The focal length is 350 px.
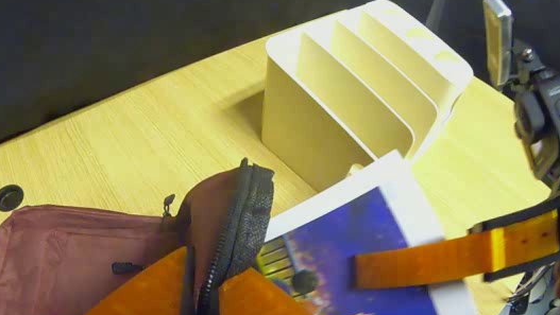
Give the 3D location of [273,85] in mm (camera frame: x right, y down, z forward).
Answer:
(-6, -109, 446)

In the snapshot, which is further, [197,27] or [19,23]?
[197,27]

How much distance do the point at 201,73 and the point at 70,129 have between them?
285 millimetres

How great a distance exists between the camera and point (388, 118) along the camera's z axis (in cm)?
43.2

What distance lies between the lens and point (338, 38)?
50.8cm

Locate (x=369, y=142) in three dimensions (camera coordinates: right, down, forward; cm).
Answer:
(13.1, -2.1, 48.3)

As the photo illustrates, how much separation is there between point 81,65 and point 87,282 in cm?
37.2

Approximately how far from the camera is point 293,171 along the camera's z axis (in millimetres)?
522

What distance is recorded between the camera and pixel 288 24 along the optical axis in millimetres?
725

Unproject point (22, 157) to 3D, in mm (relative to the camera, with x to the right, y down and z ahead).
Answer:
(-414, 11, 440)

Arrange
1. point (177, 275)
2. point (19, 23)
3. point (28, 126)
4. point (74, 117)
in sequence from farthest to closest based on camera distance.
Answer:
point (74, 117), point (28, 126), point (19, 23), point (177, 275)

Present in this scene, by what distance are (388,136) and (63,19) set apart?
1.574 feet

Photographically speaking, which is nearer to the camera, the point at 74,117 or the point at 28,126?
the point at 28,126

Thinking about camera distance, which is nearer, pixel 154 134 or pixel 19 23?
pixel 19 23

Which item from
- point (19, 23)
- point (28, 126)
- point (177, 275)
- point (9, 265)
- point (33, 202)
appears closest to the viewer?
point (177, 275)

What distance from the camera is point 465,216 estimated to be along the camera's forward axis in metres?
0.495

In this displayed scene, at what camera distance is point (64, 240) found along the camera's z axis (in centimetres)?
29.1

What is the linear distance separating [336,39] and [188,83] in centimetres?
29.6

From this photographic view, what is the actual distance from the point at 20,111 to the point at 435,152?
72.0cm

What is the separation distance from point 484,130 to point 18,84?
2.809 feet

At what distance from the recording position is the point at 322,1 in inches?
28.03

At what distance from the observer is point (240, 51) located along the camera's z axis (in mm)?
716

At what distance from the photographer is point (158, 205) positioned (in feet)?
1.440
